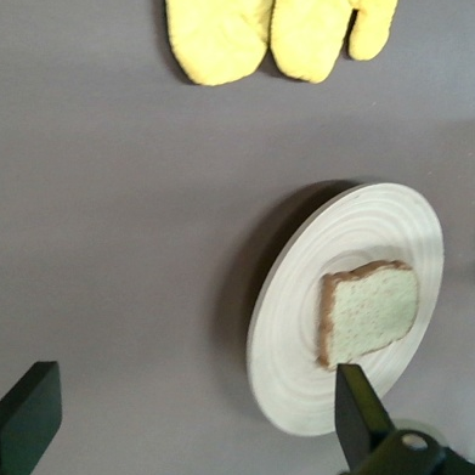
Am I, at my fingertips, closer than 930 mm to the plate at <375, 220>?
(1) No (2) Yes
2
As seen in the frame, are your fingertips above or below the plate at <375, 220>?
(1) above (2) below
2
